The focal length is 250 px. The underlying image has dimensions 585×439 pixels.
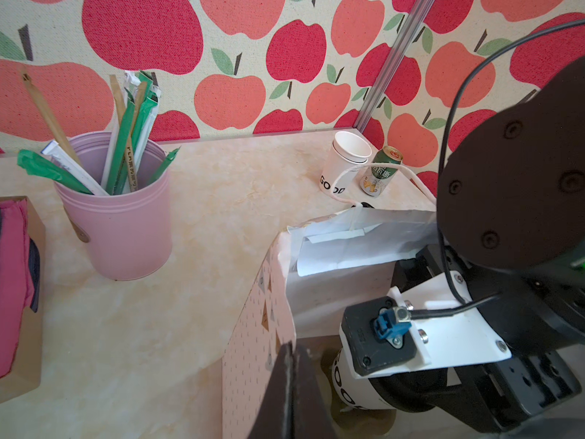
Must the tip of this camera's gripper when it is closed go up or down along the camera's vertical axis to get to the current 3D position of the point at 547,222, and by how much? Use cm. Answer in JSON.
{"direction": "up", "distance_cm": 4.8}

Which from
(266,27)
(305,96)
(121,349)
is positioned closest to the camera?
(121,349)

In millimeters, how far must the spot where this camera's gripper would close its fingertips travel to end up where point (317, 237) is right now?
85

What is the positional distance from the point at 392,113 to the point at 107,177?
85.3cm

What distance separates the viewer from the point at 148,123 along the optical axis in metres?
0.281

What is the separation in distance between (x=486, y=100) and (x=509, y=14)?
0.575ft

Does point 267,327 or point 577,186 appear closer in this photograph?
point 577,186

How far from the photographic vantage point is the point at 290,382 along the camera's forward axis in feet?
0.239

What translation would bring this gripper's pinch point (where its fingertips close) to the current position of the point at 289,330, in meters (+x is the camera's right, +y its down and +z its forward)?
(-0.001, -0.004, 0.013)

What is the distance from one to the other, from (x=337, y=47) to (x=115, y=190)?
648 millimetres

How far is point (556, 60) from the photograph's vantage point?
536mm

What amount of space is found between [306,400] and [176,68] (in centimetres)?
58.1

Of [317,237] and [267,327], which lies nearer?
[267,327]

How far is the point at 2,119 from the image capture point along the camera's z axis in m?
0.392

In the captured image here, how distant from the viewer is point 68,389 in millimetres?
263

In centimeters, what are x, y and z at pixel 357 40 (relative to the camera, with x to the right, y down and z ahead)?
(18.4, -47.6, 68.7)

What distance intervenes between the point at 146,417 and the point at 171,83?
20.53 inches

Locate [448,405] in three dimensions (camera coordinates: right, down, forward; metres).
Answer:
(0.114, 0.126, 0.181)

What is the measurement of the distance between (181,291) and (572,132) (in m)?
0.397

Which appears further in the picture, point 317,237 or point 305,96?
point 305,96

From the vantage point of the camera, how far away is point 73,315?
30.2 cm

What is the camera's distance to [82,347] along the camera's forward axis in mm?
287

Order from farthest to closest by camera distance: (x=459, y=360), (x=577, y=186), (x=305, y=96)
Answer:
(x=305, y=96), (x=459, y=360), (x=577, y=186)

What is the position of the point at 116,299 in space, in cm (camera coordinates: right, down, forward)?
(-23.3, 9.9, 32.8)

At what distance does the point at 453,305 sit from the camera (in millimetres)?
150

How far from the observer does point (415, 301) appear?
14.9 cm

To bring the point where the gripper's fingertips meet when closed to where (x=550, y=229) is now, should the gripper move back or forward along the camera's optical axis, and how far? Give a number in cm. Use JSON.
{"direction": "back", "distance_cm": 1.9}
